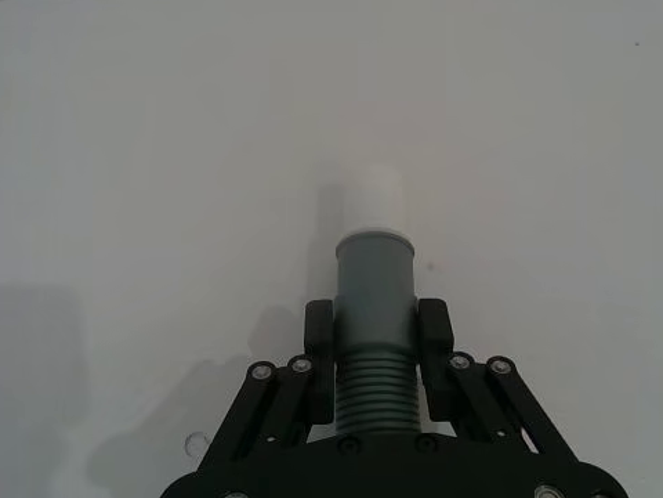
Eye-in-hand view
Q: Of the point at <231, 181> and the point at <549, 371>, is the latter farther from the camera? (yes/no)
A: no
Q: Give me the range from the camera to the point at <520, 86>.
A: 25.1 cm
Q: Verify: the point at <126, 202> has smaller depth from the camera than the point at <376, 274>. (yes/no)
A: no
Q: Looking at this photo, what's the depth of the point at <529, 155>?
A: 23.2 cm
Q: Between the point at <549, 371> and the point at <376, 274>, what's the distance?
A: 7.5 cm
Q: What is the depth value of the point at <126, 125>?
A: 25.1 cm
